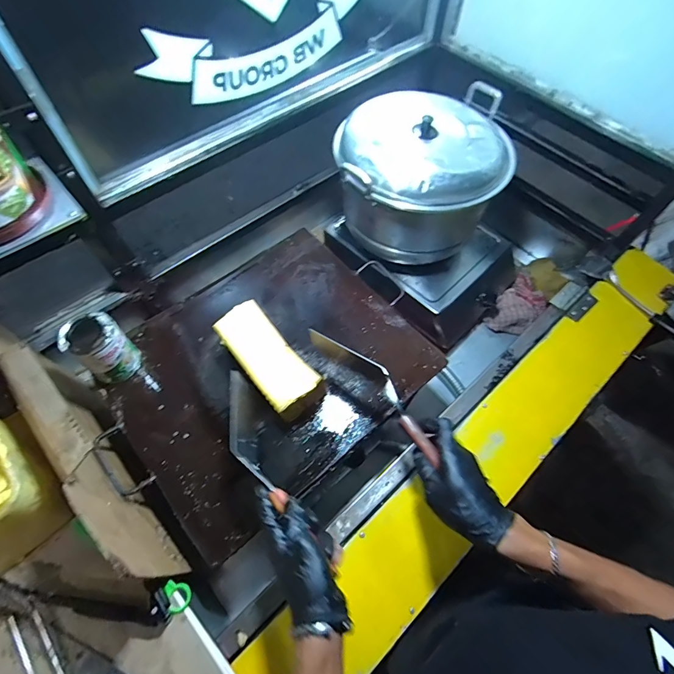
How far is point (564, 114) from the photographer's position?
757 millimetres

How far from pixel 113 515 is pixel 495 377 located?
590 millimetres

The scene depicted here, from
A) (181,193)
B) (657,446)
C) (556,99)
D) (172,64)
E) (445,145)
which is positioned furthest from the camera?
(181,193)

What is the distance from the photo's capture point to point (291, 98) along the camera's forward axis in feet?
2.414

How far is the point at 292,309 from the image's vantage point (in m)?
0.727

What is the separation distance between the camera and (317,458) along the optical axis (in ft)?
1.985

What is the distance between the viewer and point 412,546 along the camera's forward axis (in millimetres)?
539

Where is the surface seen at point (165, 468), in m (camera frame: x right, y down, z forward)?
(-0.256, 0.197, 0.582)

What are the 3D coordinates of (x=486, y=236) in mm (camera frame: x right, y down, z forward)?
(337, -226, 879)

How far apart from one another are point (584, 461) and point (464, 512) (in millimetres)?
1496

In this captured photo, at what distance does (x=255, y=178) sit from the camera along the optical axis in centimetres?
212.8

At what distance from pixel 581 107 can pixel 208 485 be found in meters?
0.932

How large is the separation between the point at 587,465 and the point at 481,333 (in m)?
1.101

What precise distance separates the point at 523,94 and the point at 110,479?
3.381 ft

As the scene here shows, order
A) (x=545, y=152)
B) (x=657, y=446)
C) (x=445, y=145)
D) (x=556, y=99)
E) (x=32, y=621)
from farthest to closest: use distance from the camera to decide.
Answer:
1. (x=657, y=446)
2. (x=545, y=152)
3. (x=556, y=99)
4. (x=445, y=145)
5. (x=32, y=621)

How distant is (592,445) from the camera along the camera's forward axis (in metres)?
1.608

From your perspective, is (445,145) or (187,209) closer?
(445,145)

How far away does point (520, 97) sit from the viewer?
0.821m

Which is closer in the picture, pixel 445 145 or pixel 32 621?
pixel 32 621

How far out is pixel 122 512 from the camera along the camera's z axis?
50.9 cm

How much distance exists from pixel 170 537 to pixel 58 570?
136 mm

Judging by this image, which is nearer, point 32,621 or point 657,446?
point 32,621

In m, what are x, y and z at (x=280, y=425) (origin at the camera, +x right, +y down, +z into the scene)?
(-0.091, 0.142, 0.625)
